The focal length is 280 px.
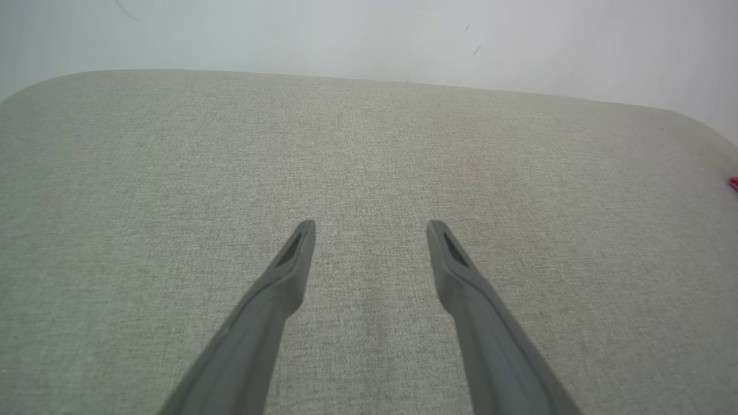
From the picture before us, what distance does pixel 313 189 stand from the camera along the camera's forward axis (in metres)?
0.203

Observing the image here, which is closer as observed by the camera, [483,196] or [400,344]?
[400,344]

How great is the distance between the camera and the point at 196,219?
0.178m

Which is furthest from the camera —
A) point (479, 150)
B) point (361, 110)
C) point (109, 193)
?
point (361, 110)

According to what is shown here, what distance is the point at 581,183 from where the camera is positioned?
9.70 inches

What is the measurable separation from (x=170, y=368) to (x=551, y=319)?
205 millimetres

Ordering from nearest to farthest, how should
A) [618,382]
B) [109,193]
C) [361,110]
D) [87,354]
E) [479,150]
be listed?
1. [87,354]
2. [618,382]
3. [109,193]
4. [479,150]
5. [361,110]

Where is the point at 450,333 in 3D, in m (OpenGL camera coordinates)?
(0.046, -0.072, -0.151)

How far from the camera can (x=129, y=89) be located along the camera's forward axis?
27.9cm

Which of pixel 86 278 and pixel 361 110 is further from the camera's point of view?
pixel 361 110

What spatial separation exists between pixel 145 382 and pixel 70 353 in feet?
0.136

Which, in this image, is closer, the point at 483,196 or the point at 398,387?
the point at 398,387

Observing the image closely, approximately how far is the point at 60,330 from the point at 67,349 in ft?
0.039

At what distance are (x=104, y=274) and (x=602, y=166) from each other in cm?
40.3

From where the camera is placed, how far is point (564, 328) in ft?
0.529

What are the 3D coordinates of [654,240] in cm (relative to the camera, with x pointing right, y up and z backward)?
(22.9, -3.2, -21.3)

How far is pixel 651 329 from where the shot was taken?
168mm

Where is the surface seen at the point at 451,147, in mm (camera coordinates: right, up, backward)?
(77, 48, -256)

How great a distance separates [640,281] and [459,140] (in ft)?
0.563

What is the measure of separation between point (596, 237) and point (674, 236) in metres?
0.083

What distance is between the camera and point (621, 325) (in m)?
0.167

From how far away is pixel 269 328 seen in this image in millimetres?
72

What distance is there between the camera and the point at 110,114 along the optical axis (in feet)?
0.804
